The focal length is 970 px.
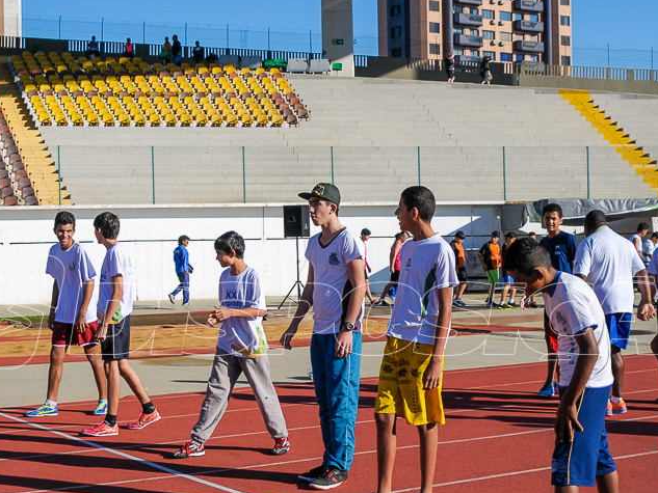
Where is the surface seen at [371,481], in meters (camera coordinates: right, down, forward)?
(0.32, 1.74, 7.16)

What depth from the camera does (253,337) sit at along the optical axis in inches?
316

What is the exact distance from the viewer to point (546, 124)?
39.0m

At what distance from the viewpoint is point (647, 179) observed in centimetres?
3392

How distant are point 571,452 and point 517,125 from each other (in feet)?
114

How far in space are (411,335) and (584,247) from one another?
3.36 m

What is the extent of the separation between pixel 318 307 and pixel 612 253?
3.33 metres

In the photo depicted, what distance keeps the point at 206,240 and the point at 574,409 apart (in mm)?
23843

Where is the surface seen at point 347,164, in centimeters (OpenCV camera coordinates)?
(62, -270, 3215)

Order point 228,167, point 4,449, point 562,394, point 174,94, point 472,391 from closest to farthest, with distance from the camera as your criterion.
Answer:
point 562,394 → point 4,449 → point 472,391 → point 228,167 → point 174,94

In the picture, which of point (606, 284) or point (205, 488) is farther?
point (606, 284)

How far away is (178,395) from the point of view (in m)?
11.4

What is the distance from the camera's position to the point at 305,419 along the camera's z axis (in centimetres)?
979

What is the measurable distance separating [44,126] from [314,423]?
25976 mm

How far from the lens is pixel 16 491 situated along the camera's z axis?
7027 mm

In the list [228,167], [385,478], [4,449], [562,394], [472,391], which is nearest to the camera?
[562,394]

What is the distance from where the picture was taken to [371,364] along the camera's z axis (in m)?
14.0

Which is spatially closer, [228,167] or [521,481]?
[521,481]

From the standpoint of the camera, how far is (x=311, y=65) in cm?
4320

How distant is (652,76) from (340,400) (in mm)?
47461

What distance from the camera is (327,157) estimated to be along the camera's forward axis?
107 ft

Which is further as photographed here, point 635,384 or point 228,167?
point 228,167

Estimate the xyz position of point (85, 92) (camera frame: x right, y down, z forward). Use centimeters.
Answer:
(-889, -562, 3592)
